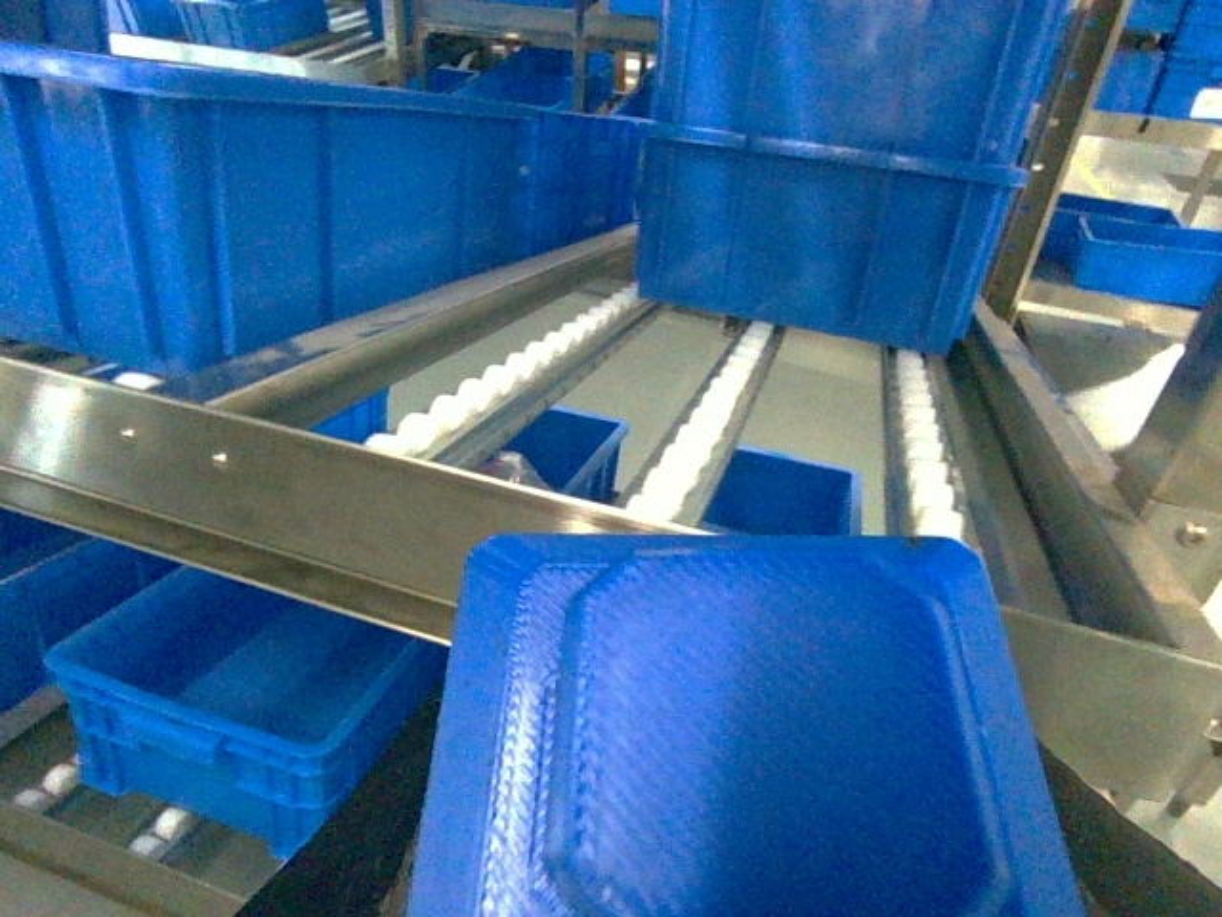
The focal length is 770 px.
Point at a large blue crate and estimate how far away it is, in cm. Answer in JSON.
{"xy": [180, 243], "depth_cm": 42.0}
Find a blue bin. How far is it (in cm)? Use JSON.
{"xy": [732, 725], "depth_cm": 6.5}
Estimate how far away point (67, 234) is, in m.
0.438
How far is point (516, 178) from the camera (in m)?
0.802
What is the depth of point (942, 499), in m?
0.456
